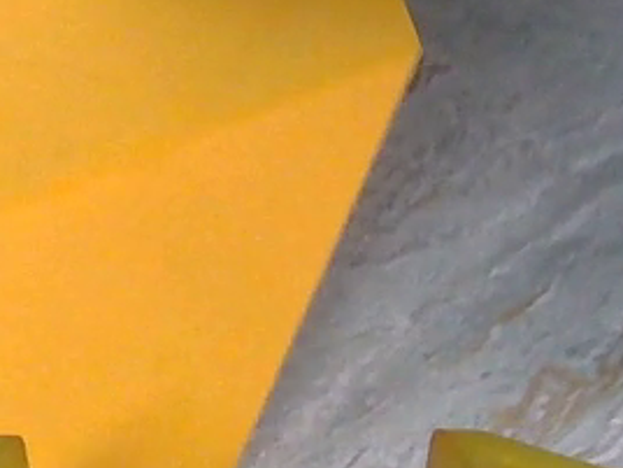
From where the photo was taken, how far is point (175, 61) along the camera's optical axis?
11.5cm

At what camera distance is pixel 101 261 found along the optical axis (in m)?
0.120

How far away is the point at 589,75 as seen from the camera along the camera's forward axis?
0.183m

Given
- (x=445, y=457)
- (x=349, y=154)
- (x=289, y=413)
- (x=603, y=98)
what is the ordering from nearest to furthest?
(x=445, y=457), (x=349, y=154), (x=289, y=413), (x=603, y=98)

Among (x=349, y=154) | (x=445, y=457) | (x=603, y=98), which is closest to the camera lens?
(x=445, y=457)

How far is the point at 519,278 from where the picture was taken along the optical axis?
177 millimetres

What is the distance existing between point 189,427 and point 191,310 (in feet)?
0.053

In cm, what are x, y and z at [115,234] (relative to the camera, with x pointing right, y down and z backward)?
(-2.6, 0.0, -11.9)

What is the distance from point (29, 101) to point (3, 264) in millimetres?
22

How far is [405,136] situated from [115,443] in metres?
0.077

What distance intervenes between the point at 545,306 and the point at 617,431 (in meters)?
0.029

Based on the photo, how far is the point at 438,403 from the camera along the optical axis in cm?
17.1

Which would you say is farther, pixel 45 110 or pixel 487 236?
pixel 487 236

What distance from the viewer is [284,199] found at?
116mm

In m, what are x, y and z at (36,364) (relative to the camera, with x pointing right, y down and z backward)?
(-0.038, 0.018, -0.124)

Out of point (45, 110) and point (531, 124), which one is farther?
point (531, 124)

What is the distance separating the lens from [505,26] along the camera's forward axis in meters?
0.176

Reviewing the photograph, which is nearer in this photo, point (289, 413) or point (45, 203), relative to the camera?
point (45, 203)

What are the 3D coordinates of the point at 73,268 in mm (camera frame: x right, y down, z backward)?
(-32, 5, -121)

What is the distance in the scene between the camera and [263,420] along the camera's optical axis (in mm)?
158

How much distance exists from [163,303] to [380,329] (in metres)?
0.056

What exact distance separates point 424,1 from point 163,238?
0.078 meters

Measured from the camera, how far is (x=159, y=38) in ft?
0.377
